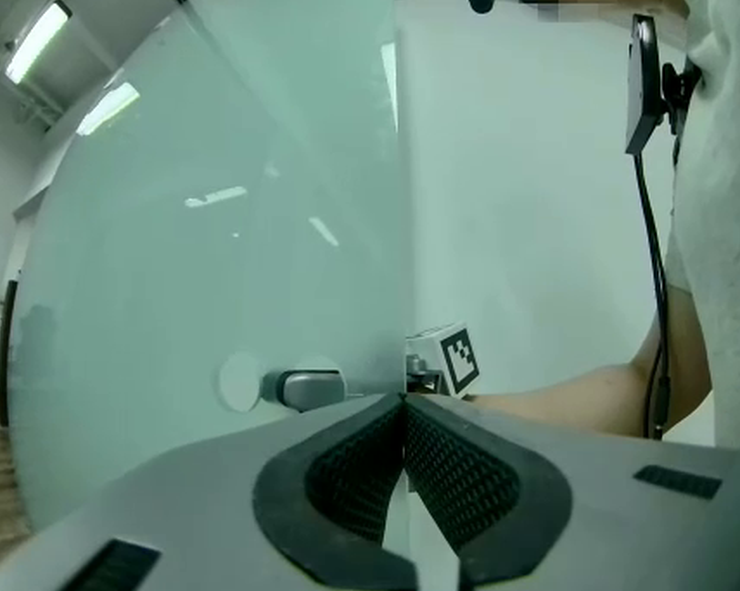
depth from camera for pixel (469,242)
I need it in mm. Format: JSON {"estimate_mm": 516}
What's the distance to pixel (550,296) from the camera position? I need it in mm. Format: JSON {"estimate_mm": 455}
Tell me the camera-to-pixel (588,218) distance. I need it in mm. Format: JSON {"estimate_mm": 442}
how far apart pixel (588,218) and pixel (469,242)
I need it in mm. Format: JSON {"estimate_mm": 285}
